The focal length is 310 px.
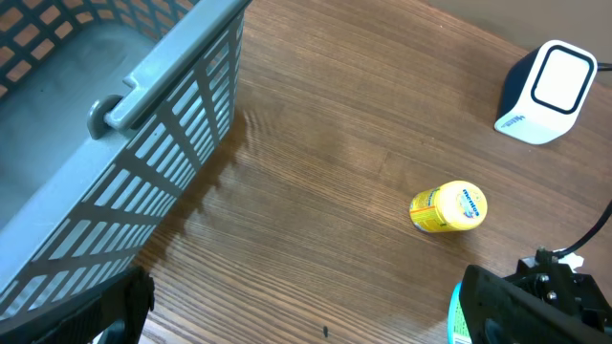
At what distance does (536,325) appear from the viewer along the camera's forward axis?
6.4cm

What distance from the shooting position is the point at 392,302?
402mm

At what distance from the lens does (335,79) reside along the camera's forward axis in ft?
1.54

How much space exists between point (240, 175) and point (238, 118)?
0.08 meters

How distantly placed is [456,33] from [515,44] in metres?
0.11

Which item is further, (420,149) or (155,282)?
(420,149)

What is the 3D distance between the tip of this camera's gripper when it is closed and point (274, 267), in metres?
0.31

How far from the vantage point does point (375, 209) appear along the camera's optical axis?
0.43 meters

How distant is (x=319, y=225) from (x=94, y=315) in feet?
1.15

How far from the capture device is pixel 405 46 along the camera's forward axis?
1.650 feet

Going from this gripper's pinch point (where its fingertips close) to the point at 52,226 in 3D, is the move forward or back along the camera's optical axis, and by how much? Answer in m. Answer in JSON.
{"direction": "forward", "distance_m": 0.029}

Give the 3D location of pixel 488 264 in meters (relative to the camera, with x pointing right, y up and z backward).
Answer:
(0.256, -0.129, -0.433)

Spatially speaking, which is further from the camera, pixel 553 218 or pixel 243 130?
pixel 553 218

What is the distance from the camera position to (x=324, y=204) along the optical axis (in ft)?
1.38

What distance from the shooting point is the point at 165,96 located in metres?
0.14

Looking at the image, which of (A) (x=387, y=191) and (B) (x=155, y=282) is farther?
(A) (x=387, y=191)

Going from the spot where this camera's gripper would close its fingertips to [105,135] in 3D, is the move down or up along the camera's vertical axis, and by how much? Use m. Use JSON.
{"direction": "up", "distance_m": 0.050}

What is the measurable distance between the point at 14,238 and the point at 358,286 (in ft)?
1.17

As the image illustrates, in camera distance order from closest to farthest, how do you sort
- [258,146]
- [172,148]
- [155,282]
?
1. [172,148]
2. [155,282]
3. [258,146]

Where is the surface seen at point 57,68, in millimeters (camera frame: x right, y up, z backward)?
(-307, 129, -378)

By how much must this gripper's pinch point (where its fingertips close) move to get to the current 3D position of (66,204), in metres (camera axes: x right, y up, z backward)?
(-0.098, 0.020, -0.032)

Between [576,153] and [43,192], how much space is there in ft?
2.17

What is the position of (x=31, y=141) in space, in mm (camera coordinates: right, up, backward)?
(-323, 36, -360)

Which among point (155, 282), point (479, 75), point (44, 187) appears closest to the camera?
point (44, 187)

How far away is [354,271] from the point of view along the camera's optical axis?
0.41m

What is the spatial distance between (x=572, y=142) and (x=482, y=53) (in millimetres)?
207

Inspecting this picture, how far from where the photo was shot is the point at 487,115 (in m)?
0.49
